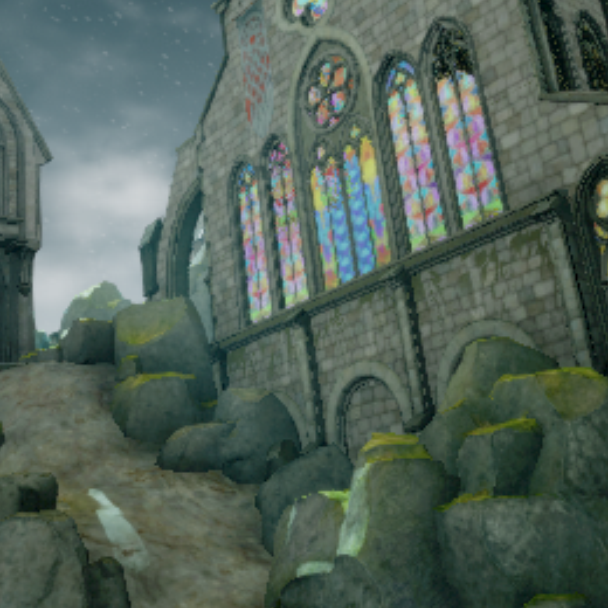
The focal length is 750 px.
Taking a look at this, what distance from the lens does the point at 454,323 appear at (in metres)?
20.9

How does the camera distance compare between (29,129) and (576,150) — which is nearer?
(576,150)

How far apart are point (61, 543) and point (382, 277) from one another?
1076cm

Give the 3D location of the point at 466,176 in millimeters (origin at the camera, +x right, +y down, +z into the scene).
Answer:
(9610, -7513, 42227)

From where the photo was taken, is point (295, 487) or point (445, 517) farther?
point (295, 487)

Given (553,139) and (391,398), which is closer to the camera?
(553,139)

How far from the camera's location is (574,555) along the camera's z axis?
1388 cm

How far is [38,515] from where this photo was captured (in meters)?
16.8

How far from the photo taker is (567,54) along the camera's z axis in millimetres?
21517

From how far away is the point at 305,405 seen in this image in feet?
83.9

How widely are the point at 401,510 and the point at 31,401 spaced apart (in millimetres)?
15101

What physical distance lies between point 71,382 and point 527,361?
16771 mm

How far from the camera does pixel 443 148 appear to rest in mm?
21984

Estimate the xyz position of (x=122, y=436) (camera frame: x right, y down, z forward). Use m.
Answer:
(-5.50, 4.11, 25.92)

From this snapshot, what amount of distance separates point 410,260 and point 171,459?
9.29 metres

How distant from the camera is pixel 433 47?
22.6m

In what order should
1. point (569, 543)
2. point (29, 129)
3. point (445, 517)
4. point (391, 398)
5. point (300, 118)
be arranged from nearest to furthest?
point (569, 543), point (445, 517), point (391, 398), point (300, 118), point (29, 129)

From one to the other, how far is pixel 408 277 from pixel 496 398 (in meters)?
6.24

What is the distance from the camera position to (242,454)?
2488cm

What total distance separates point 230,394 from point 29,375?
23.8 ft

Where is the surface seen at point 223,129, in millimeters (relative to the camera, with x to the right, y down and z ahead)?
(-3092, -7326, 31680)

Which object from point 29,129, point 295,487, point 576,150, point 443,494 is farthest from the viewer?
point 29,129

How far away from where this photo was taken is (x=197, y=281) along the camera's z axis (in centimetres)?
5601
